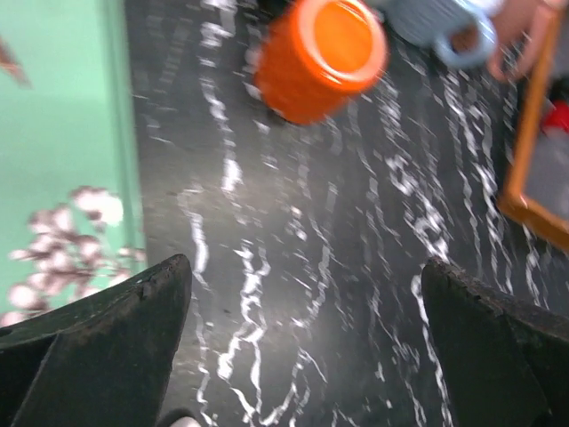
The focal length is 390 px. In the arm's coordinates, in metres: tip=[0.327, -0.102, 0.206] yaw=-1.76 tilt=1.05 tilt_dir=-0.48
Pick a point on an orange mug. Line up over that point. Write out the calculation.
Orange mug: pixel (322, 60)
Spot straight below the gripper: (203, 259)
Gap right in the picture: about 0.063 m
Gap up in the picture: about 0.148 m
Picture right, in the arm's axes = (cos(yaw), sin(yaw)) = (cos(-1.76), sin(-1.76)) = (-0.188, -0.982)
Picture up, in the arm's axes = (-sin(yaw), cos(yaw)) = (0.982, -0.188)
Move = gap right * picture right + gap up * picture up = 0.063 * (-0.188, -0.982) + 0.148 * (0.982, -0.188) = (0.133, -0.090) m
Goal = tip + move = (0.327, -0.102) + (0.133, -0.090) = (0.460, -0.192) m
Distance to move = sqrt(0.133^2 + (-0.090)^2) = 0.161 m
Lined up before the move (within 0.02 m)? 0.161 >= 0.02, so no
